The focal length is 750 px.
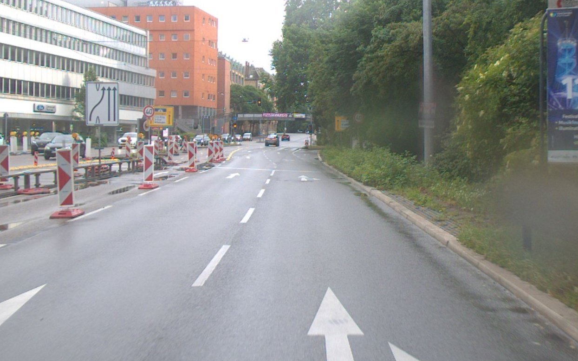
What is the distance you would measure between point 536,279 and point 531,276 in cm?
15

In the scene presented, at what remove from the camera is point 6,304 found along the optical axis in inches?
282

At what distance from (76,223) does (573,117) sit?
30.7ft

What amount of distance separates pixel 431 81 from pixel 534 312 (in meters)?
24.6

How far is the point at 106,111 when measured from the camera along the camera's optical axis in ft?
96.9

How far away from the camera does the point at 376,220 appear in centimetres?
1436

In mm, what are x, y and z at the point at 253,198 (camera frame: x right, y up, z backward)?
(-901, -428, -19191)

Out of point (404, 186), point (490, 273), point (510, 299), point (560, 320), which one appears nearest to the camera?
point (560, 320)

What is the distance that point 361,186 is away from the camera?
25.4 meters

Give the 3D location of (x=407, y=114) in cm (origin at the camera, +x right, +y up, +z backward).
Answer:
(488, 260, -3062)

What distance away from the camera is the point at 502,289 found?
7713mm

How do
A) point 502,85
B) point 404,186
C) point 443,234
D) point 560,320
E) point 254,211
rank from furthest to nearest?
point 404,186 → point 502,85 → point 254,211 → point 443,234 → point 560,320

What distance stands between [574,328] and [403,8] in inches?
1252

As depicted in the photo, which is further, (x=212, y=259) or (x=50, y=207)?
(x=50, y=207)

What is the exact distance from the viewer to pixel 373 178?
940 inches

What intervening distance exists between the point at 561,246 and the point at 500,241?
979mm

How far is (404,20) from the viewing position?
35.9m

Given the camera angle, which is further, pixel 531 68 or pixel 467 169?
pixel 467 169

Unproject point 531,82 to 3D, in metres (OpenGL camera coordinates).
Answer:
(5.83, 2.23, -17.61)

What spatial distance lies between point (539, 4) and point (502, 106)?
7.39m

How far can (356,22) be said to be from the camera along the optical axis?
154 feet

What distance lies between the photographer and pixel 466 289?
775cm

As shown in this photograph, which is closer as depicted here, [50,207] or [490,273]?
[490,273]
